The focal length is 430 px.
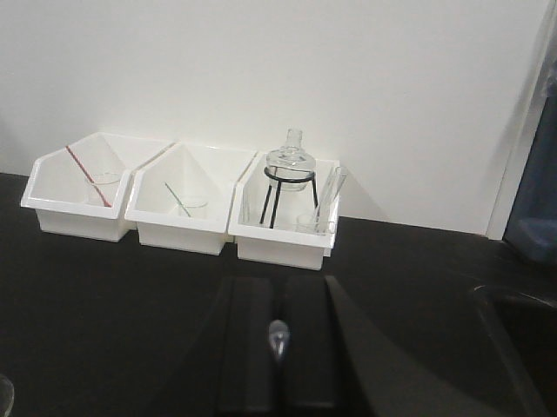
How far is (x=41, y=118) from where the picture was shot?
848 mm

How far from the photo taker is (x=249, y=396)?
0.235 feet

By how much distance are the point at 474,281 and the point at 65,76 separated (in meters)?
0.797

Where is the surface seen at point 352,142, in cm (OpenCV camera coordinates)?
(13.6, -9.7, 78.1)

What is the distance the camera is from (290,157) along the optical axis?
25.73 inches

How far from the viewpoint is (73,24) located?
0.771m

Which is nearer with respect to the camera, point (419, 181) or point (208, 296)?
point (208, 296)

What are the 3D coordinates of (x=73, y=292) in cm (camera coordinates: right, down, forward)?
(-26.3, 12.6, 55.5)

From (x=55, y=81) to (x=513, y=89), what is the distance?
815 mm

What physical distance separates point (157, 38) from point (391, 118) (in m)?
0.434

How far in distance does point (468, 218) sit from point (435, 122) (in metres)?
0.198

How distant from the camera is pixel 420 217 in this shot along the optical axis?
81.8 centimetres

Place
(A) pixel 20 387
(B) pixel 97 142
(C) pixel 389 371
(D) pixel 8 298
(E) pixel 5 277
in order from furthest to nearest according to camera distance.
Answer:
1. (B) pixel 97 142
2. (E) pixel 5 277
3. (D) pixel 8 298
4. (A) pixel 20 387
5. (C) pixel 389 371

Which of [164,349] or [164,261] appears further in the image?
[164,261]

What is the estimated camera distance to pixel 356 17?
703 mm

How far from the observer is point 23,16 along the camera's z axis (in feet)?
2.548

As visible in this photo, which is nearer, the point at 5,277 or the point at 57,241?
the point at 5,277

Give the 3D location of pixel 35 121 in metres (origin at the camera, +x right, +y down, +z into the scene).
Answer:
(-0.480, -0.146, 0.852)

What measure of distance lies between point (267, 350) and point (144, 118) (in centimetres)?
79.8

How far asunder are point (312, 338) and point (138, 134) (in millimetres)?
808

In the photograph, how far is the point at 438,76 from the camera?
2.363 feet

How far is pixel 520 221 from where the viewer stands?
2.473ft

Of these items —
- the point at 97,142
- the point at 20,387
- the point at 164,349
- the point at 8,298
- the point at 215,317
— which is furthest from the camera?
the point at 97,142
